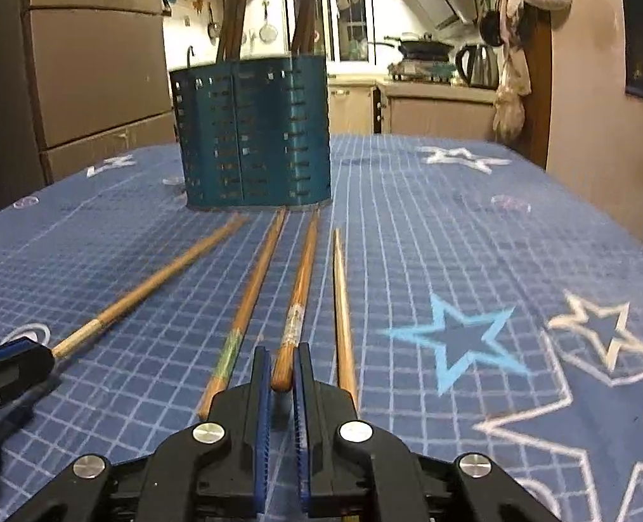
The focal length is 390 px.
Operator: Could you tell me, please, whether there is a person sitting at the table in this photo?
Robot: No, nobody is visible.
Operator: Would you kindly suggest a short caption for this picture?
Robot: Robot gripper reaching across a kitchen table
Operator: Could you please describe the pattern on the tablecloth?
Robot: It is blue with a grid of pale lines and star outlines.
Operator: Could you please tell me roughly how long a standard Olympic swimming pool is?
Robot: An Olympic swimming pool is 50 metres long.
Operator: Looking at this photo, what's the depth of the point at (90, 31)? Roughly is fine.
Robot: 0.73m
